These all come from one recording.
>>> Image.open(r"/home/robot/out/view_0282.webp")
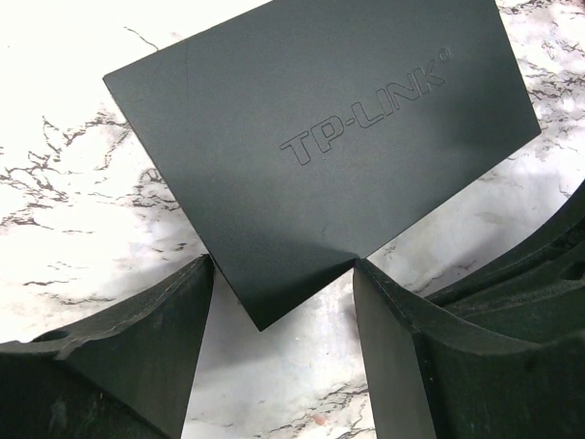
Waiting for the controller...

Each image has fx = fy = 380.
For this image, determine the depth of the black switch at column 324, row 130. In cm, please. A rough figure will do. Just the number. 14
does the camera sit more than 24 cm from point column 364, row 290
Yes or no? no
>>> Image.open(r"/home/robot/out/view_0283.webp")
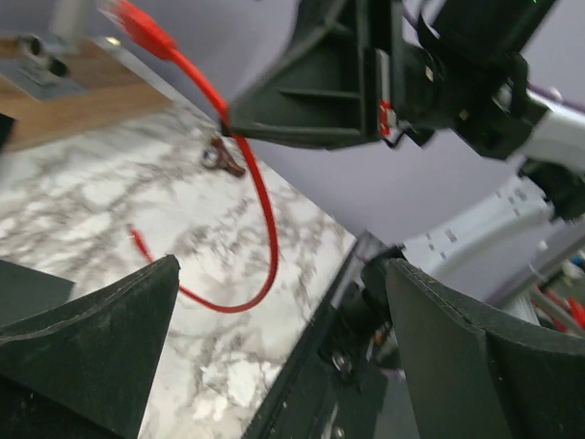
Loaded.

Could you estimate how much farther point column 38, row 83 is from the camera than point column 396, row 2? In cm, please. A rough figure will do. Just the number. 36
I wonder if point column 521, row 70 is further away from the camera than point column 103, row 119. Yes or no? no
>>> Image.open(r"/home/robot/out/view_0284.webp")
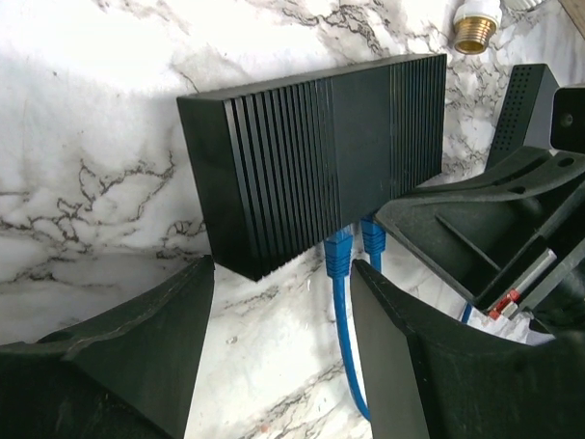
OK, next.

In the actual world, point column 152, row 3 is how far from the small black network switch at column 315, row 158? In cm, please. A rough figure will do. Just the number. 7
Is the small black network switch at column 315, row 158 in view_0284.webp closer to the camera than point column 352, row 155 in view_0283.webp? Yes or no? yes
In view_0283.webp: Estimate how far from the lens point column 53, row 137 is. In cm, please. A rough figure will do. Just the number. 53
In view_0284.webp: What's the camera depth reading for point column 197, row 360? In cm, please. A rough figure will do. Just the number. 13
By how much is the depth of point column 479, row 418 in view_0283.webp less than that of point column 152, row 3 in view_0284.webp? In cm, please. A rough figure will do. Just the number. 4
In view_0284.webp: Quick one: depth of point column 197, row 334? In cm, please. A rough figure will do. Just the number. 12
